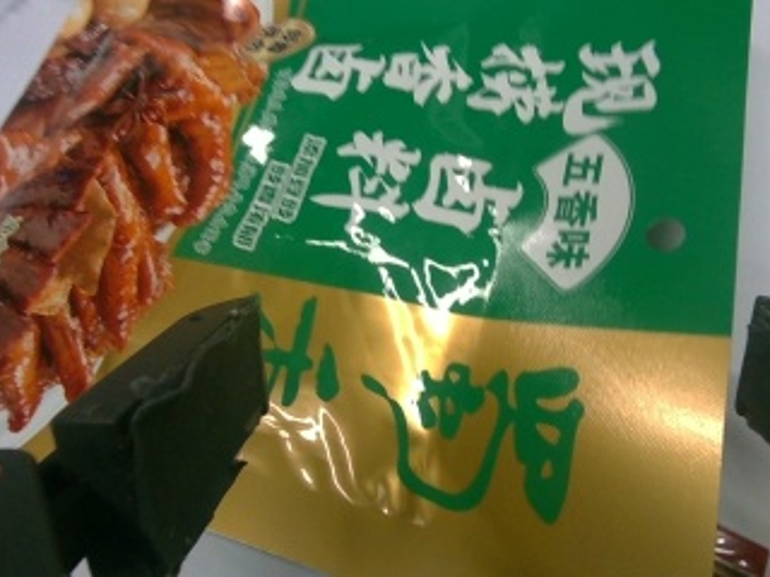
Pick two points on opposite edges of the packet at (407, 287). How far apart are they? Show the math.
Real size ≈ 12.9 cm
Endpoints: (174, 287), (732, 287)
Apparent size = 732 − 174 = 558 px
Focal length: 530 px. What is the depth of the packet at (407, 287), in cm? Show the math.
Depth = focal length × real size / apparent size = 530 × 12.9 / 558 = 12.3 cm
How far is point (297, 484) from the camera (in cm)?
11.3
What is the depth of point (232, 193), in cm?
14.1
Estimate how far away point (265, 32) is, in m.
0.168
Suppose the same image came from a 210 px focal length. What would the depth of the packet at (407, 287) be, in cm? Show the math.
Depth = focal length × real size / apparent size = 210 × 12.9 / 558 = 4.9 cm
